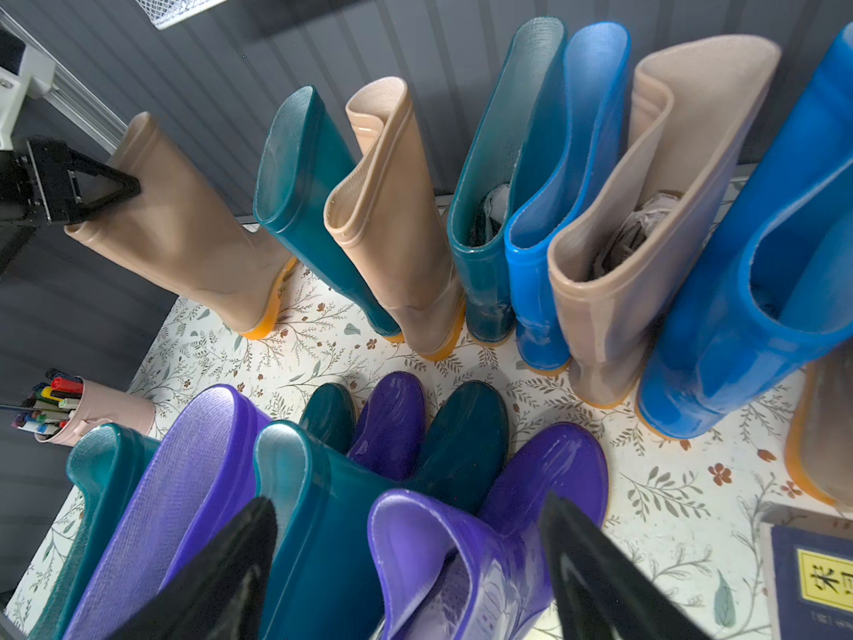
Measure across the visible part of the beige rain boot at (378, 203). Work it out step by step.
Physical span ≈ 26.4 cm
Endpoints: (351, 98), (419, 354)
Span in the image = √((419 - 351)² + (354 - 98)²) = 265 px
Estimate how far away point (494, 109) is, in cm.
25.5
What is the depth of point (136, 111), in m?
0.645
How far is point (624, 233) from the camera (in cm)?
25.1
